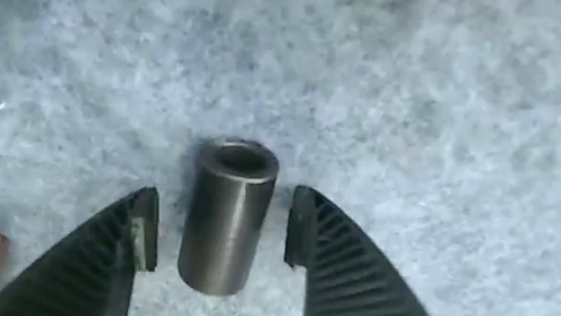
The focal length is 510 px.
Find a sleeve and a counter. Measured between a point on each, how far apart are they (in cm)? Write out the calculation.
Sleeve: at (227, 218), depth ≈ 10.6 cm
Counter: at (422, 11), depth ≈ 10.4 cm
Offset in the image plane ≈ 5.8 cm
Depth offset = 10.6 - 10.4 = 0.2 cm
Total distance = √(offset in the image plane² + depth offset²) = √(5.8² + 0.2²) = 5.8 cm
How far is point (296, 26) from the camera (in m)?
0.11
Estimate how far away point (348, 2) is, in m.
0.10
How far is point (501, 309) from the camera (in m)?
0.14
